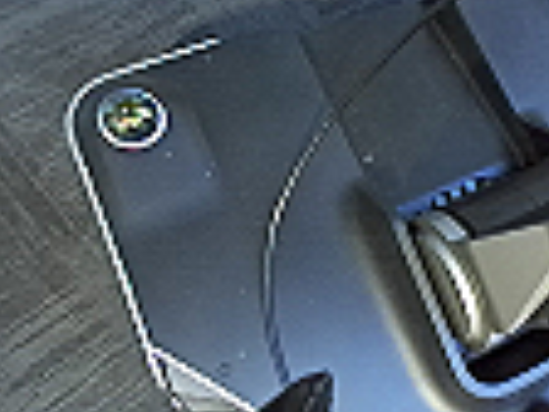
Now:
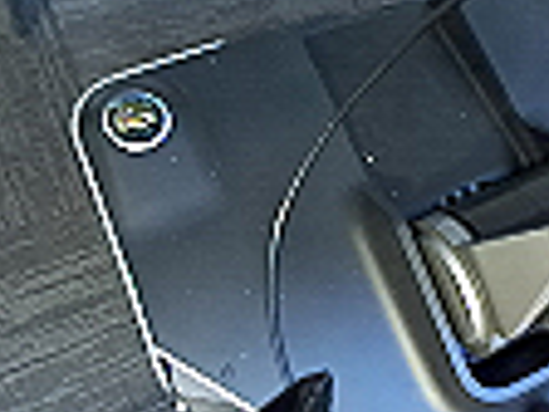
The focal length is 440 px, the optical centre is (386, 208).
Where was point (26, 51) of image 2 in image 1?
out of view
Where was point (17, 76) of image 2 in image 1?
out of view
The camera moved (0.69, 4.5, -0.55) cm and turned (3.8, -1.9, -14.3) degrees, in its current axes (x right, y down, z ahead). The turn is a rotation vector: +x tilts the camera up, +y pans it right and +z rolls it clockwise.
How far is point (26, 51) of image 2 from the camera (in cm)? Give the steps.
In image 1: out of view, so can't triangulate
Estimated depth ≈ 60.0 cm
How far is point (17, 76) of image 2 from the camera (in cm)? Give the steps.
In image 1: out of view, so can't triangulate
Estimated depth ≈ 59.3 cm
